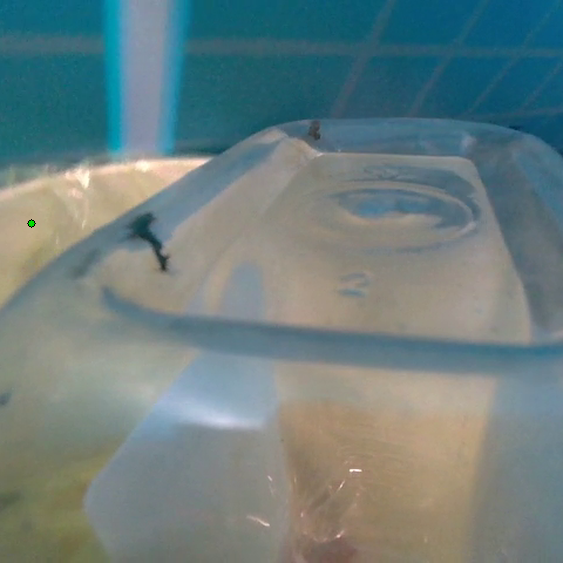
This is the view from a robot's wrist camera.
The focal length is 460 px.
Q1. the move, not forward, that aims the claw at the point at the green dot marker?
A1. To aim the arm at the point at the green dot marker, jog it 3.3 inches left and 1.2 inches up.

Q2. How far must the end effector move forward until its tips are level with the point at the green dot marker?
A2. Ignoring sideways offset, the point at the green dot marker is ahead of the fingertips along the tool axis by 1.8 inches.

